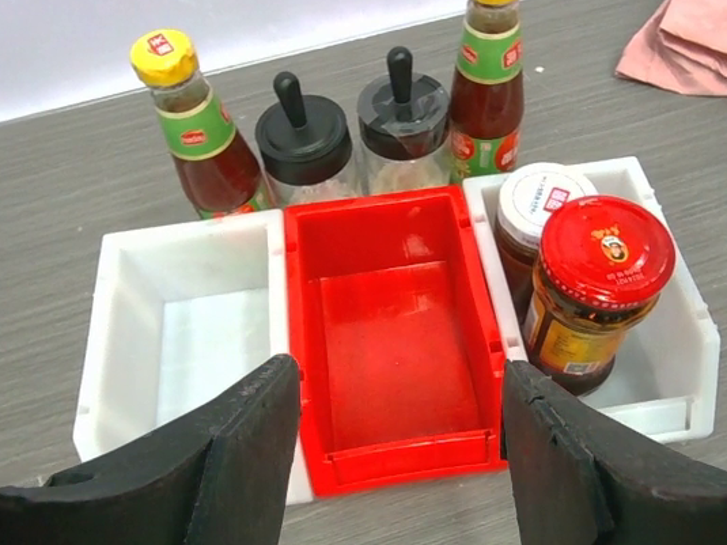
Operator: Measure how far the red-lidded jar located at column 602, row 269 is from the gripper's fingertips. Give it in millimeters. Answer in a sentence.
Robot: Right now, the red-lidded jar located at column 602, row 269 is 167 mm from the gripper tips.
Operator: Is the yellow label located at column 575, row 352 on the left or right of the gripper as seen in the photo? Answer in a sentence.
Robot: From the hand's current position, the yellow label located at column 575, row 352 is to the right.
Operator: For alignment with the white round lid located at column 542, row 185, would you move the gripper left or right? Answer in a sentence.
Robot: For alignment with the white round lid located at column 542, row 185, the direction of travel is right.
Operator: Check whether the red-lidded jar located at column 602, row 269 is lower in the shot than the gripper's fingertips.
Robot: No.
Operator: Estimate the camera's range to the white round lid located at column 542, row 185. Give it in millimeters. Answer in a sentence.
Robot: Looking through the camera, the white round lid located at column 542, row 185 is about 361 mm away.
